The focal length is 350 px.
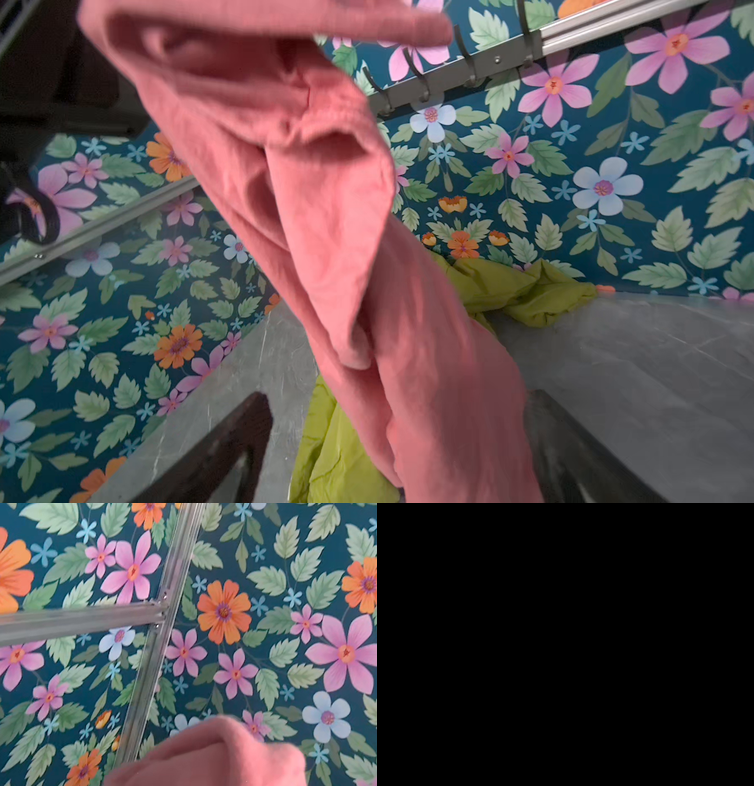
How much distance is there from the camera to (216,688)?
0.723 m

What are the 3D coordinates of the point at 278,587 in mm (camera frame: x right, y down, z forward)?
(168, -99, 618)

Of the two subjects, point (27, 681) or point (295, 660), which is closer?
point (27, 681)

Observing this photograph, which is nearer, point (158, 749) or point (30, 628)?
point (158, 749)

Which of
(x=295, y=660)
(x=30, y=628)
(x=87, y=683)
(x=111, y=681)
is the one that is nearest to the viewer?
(x=30, y=628)

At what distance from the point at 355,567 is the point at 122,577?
15.69 inches

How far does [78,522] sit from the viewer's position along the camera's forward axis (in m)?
0.503

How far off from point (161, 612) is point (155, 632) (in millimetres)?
53

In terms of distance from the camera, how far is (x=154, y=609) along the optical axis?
0.689 m

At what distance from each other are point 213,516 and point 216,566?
9.2cm

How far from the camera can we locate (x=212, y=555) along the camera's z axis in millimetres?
681

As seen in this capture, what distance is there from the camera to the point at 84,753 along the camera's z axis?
2.443ft

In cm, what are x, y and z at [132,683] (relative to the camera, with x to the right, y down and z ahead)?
(-10.9, 7.1, 78.2)

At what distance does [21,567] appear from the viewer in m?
0.469

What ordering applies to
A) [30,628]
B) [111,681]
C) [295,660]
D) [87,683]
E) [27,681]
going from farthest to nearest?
1. [111,681]
2. [87,683]
3. [295,660]
4. [27,681]
5. [30,628]

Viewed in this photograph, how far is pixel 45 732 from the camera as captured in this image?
2.083ft

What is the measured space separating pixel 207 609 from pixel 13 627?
0.349 m

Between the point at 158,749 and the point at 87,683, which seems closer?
the point at 158,749

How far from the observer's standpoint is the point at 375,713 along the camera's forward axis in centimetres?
56.0

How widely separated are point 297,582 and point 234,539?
146mm

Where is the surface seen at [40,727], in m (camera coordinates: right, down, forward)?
(-0.224, 0.118, 0.623)

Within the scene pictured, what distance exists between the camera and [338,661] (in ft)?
1.905

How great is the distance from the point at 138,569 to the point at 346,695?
0.427 m
